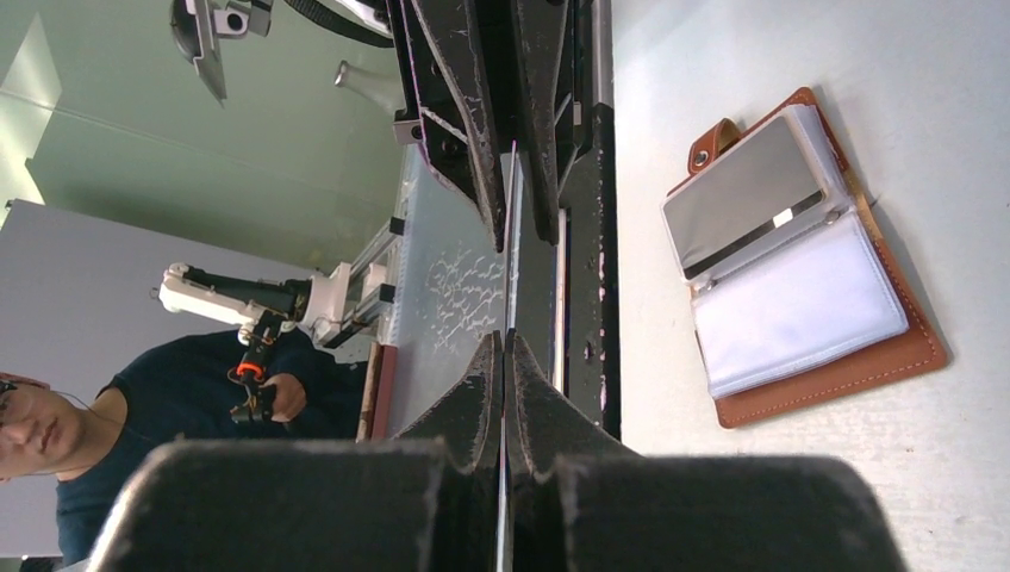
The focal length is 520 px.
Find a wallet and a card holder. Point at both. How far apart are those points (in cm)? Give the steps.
Wallet: at (815, 333), depth ≈ 23.0 cm
Card holder: at (892, 350), depth ≈ 20.7 cm
Difference in the image plane ≈ 1.9 cm
Depth difference = 23.0 − 20.7 = 2.3 cm
Distance = √(difference in the image plane² + depth difference²) = √(1.9² + 2.3²) = 3.0 cm
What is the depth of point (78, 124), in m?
1.46
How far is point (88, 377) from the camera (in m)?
1.59
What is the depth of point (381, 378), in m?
0.73
